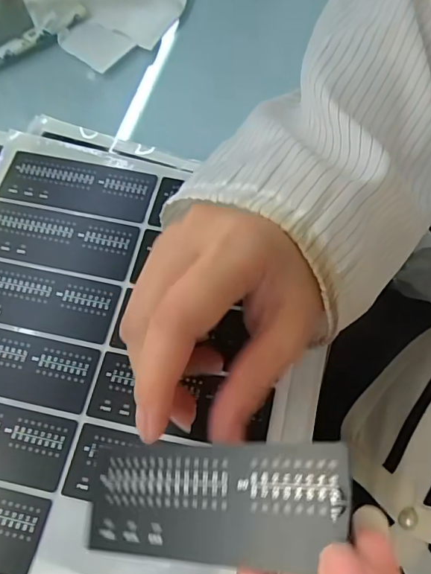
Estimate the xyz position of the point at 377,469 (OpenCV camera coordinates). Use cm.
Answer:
(11.7, 13.3, 31.1)

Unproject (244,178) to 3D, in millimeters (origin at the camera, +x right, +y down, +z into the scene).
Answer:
(13, -48, 207)

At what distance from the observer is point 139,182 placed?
11.31 inches

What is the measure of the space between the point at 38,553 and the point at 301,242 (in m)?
0.186

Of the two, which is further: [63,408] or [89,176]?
[89,176]

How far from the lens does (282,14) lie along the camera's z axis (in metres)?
0.417

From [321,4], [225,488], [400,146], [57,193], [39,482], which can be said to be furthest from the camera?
[321,4]

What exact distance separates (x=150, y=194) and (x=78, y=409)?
5.33 inches

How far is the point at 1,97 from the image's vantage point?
421mm

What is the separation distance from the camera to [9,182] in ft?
0.951

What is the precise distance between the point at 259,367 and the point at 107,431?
0.096 metres

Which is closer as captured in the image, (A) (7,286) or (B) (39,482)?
(B) (39,482)

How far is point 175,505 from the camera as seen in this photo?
0.468ft

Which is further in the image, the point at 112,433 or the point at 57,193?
the point at 57,193

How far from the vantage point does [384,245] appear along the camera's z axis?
8.83 inches

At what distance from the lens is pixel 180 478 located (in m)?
0.145

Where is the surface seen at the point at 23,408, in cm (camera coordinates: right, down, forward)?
(-10.0, 6.4, 23.1)

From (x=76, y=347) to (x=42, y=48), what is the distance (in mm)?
254

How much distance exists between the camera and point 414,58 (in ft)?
0.829

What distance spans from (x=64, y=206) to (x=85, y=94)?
7.02 inches

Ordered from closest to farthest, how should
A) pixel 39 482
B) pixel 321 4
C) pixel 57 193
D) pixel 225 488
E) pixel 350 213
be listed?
pixel 225 488
pixel 350 213
pixel 39 482
pixel 57 193
pixel 321 4

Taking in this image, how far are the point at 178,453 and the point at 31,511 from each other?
111 millimetres

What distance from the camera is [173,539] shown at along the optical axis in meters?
0.138
